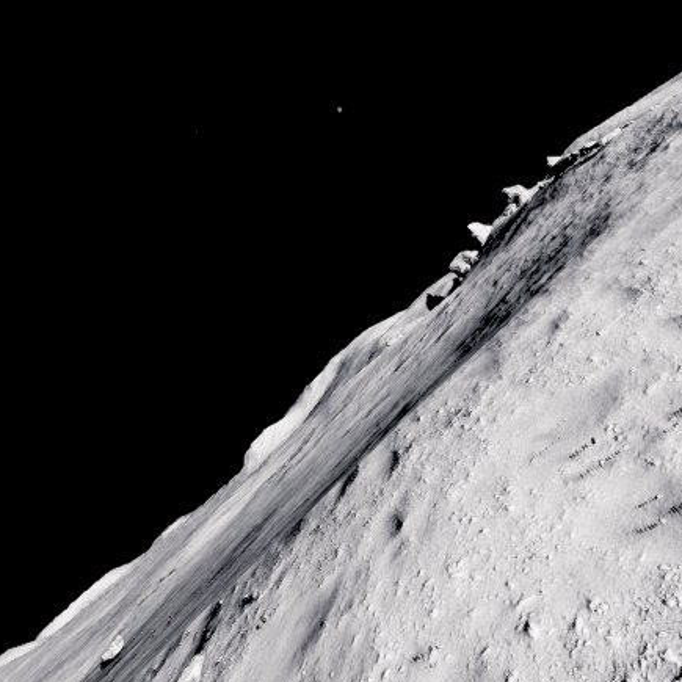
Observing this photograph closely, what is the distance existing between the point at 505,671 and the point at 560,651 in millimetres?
440

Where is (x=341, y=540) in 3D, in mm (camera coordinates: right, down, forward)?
(27, 2709, 6707)

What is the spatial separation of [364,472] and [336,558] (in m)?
1.55

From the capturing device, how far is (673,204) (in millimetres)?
8881

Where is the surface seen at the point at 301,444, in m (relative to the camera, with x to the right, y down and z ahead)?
(-1.85, 5.28, 25.43)

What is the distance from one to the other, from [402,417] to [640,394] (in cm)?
482

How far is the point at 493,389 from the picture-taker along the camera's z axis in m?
7.00

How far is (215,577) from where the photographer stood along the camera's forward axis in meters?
12.2

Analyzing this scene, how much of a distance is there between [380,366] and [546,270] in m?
14.7

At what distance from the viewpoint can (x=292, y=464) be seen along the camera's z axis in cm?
2262

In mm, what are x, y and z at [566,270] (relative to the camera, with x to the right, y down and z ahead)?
(4627, -1422, 9863)

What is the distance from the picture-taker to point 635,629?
3085 mm

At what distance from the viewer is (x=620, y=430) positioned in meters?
4.68

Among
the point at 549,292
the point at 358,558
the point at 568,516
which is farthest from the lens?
the point at 549,292

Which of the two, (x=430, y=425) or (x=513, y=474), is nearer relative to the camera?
(x=513, y=474)

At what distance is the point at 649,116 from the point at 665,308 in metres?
28.2

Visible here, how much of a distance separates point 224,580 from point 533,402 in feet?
24.8

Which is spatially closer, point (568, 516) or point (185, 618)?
point (568, 516)

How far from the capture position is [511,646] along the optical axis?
3583mm

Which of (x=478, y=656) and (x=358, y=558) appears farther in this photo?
(x=358, y=558)

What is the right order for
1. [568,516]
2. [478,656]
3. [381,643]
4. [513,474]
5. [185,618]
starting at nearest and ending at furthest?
[478,656] < [568,516] < [381,643] < [513,474] < [185,618]

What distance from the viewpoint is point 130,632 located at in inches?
661

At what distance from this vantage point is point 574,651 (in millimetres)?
3239
